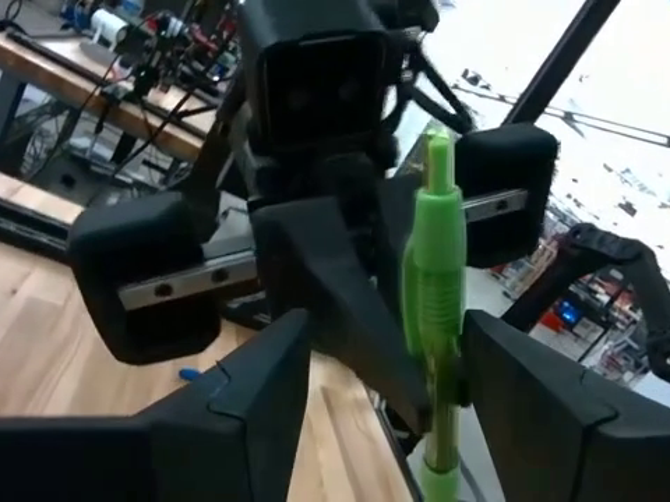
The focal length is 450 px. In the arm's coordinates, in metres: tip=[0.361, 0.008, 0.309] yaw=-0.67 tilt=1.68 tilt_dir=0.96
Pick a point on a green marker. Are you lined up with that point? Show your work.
Green marker: at (434, 257)
Where the gripper would land if lowered vertically: (393, 333)
Offset right in the picture ~ -0.002 m
Offset up in the picture ~ -0.007 m (measured in the arm's xy plane; from this camera angle, the point appears above the landing spot)
Picture right, in the arm's axes = (cos(yaw), sin(yaw)) = (cos(-0.67), sin(-0.67)) = (0.784, -0.621)
Picture up, in the arm's axes = (-sin(yaw), cos(yaw)) = (0.621, 0.784)
Move = offset right * picture right + offset up * picture up = -0.002 * (0.784, -0.621) + (-0.007) * (0.621, 0.784) = (-0.006, -0.004) m
Goal = tip + move = (0.361, 0.008) + (-0.006, -0.004) = (0.355, 0.004) m
Length of the move = sqrt((-0.006)**2 + (-0.004)**2) = 0.007 m
Lined up (within 0.02 m)? 0.007 < 0.02, so yes
